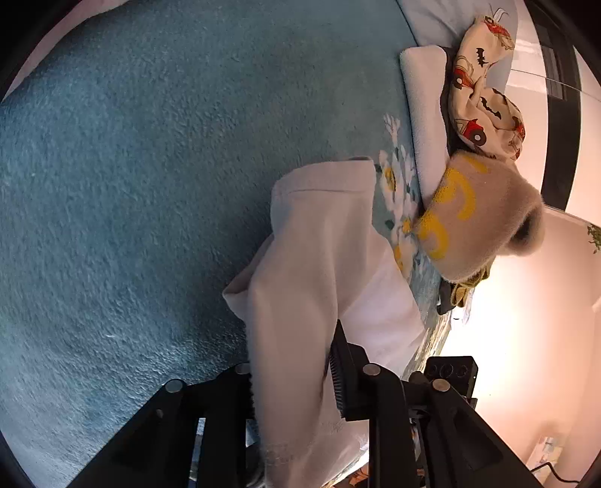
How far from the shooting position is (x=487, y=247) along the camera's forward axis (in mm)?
213

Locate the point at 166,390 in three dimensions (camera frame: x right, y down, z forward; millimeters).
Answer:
(-49, 46, 63)

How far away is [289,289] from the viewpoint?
9.1 cm

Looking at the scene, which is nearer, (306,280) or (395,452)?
(395,452)

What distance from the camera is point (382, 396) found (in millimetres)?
64

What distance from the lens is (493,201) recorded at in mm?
204

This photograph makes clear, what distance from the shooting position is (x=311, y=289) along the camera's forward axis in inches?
3.80

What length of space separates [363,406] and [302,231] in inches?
2.87

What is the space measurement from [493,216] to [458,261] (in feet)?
0.238

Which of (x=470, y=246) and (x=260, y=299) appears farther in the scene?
(x=470, y=246)

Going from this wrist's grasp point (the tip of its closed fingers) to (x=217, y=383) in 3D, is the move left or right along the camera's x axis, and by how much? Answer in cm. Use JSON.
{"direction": "left", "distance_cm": 3.2}

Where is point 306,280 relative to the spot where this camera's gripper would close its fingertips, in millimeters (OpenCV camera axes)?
(1, -27, -34)

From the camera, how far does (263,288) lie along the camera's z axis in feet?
0.280

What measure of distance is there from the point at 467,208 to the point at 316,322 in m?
0.242

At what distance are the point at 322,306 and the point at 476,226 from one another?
0.776 feet

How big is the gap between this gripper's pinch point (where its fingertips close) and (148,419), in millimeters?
97

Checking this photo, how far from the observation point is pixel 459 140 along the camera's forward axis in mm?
235

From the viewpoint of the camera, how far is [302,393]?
3.33 inches

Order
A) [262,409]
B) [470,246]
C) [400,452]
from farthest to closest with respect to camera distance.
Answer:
[470,246] → [262,409] → [400,452]

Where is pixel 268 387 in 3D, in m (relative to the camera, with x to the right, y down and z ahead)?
(-0.013, 0.046, 0.077)

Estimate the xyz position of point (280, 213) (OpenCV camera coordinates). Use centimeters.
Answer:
(-1.0, -2.1, 9.7)

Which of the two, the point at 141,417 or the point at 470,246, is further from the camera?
the point at 470,246

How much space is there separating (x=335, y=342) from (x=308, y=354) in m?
0.016

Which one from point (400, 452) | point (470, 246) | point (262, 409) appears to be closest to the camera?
point (400, 452)

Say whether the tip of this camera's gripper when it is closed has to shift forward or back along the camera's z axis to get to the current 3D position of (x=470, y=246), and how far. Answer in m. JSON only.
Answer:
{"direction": "forward", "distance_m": 0.093}

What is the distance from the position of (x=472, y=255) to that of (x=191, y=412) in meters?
0.297

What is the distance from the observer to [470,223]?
220 mm
